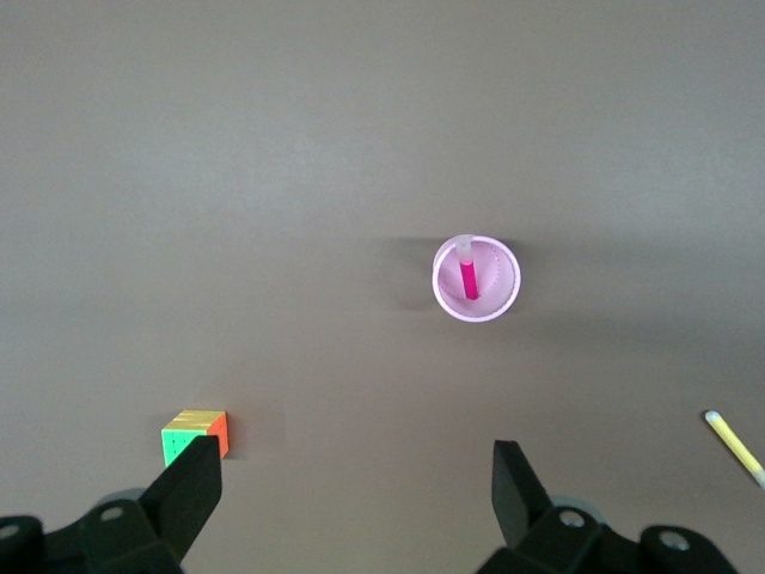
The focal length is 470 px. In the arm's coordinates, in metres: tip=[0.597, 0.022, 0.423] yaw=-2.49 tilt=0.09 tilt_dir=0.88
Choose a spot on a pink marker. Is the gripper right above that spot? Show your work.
Pink marker: at (463, 242)
Where the gripper would land: (408, 304)
Offset right in the image ≈ 0.061 m
Offset up in the image ≈ 0.077 m
Image right, in the arm's axes = (cos(yaw), sin(yaw)) = (cos(-2.49), sin(-2.49)) = (-0.795, -0.606)
Image up, in the arm's axes = (-sin(yaw), cos(yaw)) = (0.606, -0.795)
Move = offset right × image right + offset up × image up = 0.061 × (-0.795, -0.606) + 0.077 × (0.606, -0.795) = (-0.002, -0.098) m
Goal = tip + move = (0.597, 0.022) + (-0.002, -0.098) = (0.595, -0.076) m
Distance to move = √((-0.002)² + (-0.098)²) = 0.098 m
Lined up (within 0.02 m)? 0.098 ≥ 0.02, so no
